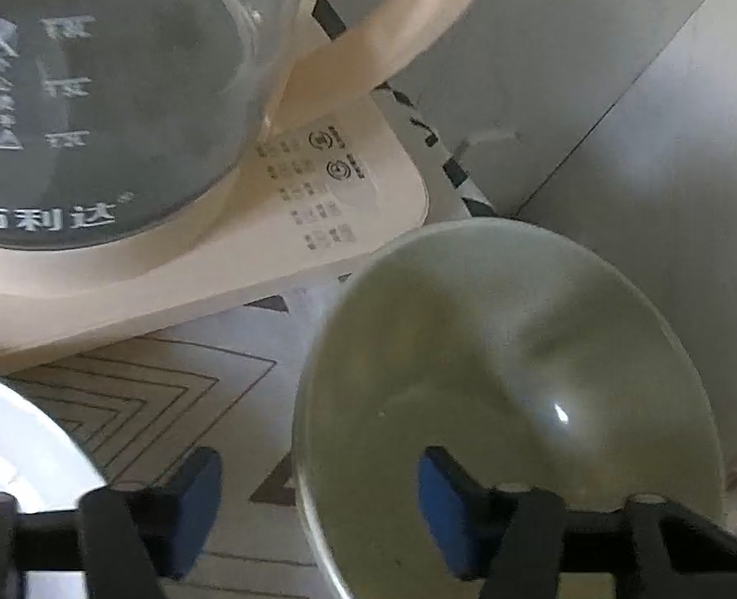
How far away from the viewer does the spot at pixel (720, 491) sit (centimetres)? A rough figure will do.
Maybe 18 centimetres.
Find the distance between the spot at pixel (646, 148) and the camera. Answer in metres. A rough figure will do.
I'd say 0.79 metres.
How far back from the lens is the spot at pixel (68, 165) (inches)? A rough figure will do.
5 inches from the camera.
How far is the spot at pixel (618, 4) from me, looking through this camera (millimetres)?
It's 578 millimetres away.
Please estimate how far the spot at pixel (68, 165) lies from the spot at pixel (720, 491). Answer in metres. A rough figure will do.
Just about 0.22 metres.
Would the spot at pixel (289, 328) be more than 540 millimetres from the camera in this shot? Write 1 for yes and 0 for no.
0
